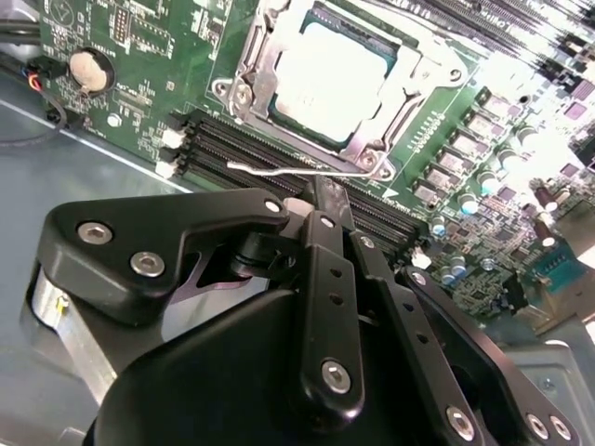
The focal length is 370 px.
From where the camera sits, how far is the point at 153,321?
0.075 metres

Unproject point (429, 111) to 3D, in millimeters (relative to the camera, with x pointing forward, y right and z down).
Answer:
(172, 62, -51)

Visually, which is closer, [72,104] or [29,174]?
[29,174]

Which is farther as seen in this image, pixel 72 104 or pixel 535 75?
pixel 72 104

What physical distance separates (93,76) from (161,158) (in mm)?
54

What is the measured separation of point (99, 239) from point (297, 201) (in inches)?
2.95

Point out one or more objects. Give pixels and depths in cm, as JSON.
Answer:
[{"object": "cpu", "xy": [325, 73], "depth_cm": 16.4}, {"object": "thin metal lever", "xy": [280, 169], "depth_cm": 20.3}, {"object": "green motherboard", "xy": [140, 45], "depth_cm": 18.1}, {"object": "coin battery", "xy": [83, 70], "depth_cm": 18.9}]

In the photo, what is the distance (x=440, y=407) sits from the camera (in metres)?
0.067

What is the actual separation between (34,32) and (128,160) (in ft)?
0.269

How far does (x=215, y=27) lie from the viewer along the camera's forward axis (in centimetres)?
16.9

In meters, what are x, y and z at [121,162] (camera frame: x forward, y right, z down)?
(0.215, -0.103, -0.034)

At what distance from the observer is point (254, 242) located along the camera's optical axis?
11.0 centimetres

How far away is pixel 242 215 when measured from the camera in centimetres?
10.3

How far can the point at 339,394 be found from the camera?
0.062m

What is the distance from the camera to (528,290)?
206 millimetres

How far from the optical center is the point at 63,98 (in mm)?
209

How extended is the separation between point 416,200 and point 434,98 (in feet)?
0.183

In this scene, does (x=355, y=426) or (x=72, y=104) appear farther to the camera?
(x=72, y=104)
